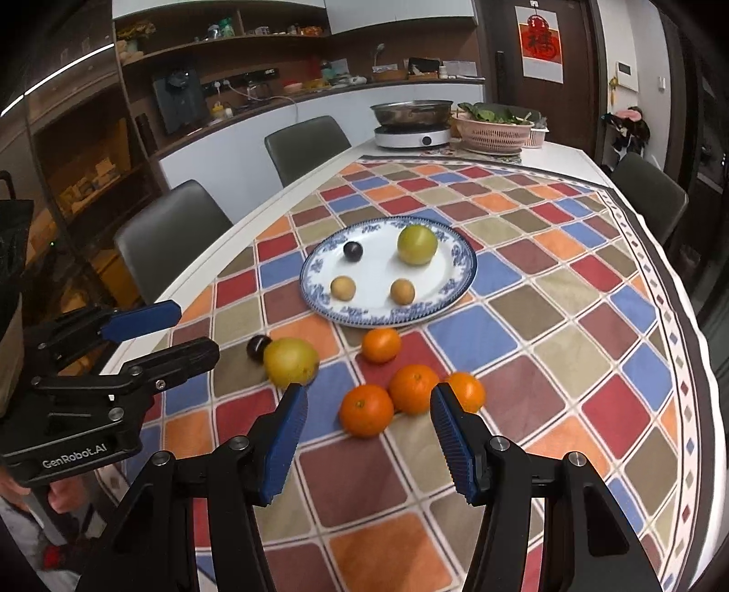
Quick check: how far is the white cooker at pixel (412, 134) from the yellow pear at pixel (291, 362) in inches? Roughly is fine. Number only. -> 29
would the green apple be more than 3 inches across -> no
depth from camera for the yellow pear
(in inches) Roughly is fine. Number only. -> 9
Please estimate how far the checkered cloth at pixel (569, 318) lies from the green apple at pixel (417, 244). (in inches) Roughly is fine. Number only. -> 8
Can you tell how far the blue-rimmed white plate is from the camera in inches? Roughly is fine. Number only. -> 12
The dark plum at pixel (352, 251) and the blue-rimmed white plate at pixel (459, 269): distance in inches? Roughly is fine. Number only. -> 5
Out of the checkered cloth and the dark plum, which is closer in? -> checkered cloth
